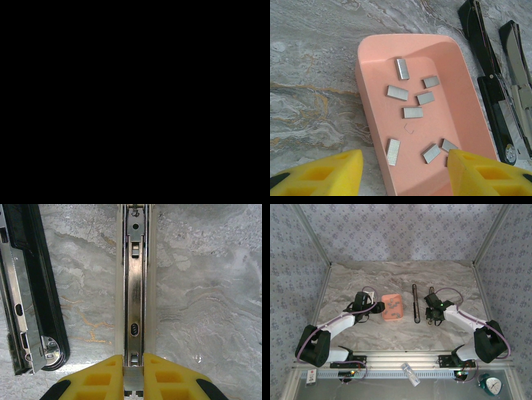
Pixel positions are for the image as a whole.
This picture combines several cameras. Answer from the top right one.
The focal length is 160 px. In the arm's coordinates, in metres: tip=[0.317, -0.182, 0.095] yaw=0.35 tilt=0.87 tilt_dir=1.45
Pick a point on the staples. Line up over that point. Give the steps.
Staples: at (412, 112)
Spot straight below the gripper: (381, 155)
Offset right in the image: about 0.050 m
Offset up in the image: about 0.047 m
Image right, in the arm's axes = (cos(yaw), sin(yaw)) = (cos(0.35), sin(0.35)) = (0.939, 0.343)
Image up, in the arm's axes = (-sin(yaw), cos(yaw)) = (-0.343, 0.939)
Move = offset right * image right + offset up * image up = 0.050 * (0.939, 0.343) + 0.047 * (-0.343, 0.939) = (0.031, 0.061) m
Target = tip + move = (0.317, -0.182) + (0.031, 0.061) = (0.348, -0.121) m
Distance to move = sqrt(0.031^2 + 0.061^2) = 0.068 m
Already lined up (within 0.02 m)? 0.068 >= 0.02, so no
